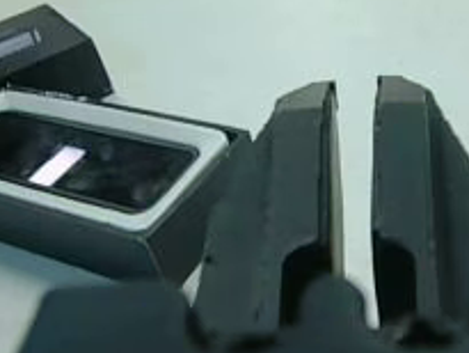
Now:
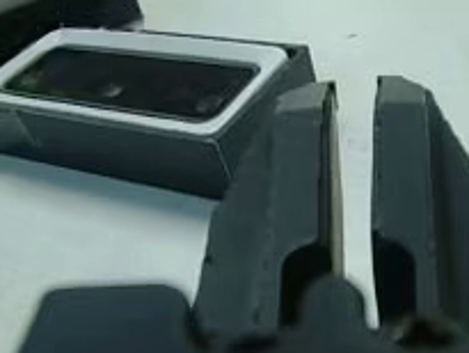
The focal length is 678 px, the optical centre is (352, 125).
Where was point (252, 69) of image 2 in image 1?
[192, 153]
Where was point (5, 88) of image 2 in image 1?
out of view
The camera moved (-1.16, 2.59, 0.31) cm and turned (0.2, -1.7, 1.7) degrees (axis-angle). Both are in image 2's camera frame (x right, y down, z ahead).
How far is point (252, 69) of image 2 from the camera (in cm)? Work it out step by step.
Match in image 1: (192, 153)
Lens distortion: small
Corrected for the turn = (192, 153) rotated by (-0.2, 1.7, -1.7) degrees = (214, 160)
Disparity in y = 160 - 69 = 91 px
Pixels from centre = 160 - 125 = 35 px
Depth = (focal length × move down - pixels from centre × move ahead) / disparity = (678 × 2.59 - 35 × 0.31) / 91 = (1756.02 - 10.85) / 91 = 1745.17 / 91 = 19.2 cm
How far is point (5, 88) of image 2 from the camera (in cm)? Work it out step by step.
Match in image 1: out of view, so can't triangulate
Depth by eye ≈ 21.0 cm
